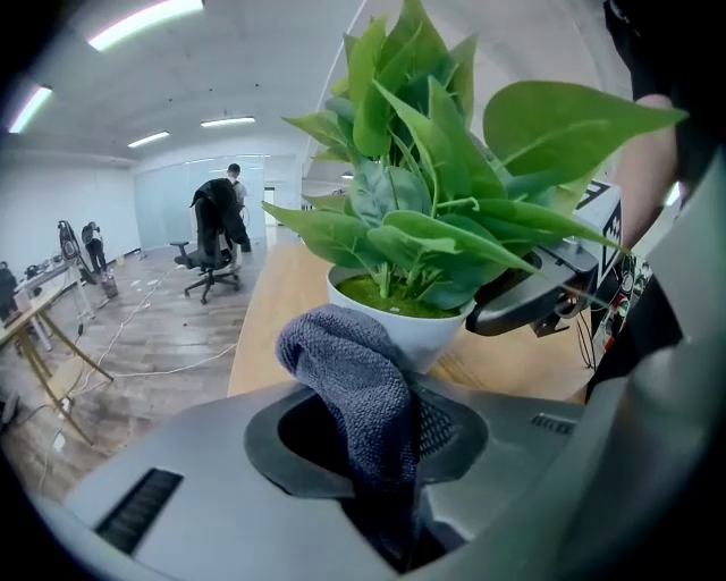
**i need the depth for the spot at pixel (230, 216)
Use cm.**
133.8 centimeters

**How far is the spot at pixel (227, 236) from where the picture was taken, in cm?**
147.7 centimeters

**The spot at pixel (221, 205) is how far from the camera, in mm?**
1205 millimeters

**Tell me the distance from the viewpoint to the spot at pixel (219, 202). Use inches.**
45.9 inches

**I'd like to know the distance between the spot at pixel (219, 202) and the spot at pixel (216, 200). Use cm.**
4.0 centimeters

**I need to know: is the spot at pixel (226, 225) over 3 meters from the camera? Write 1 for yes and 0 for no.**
0

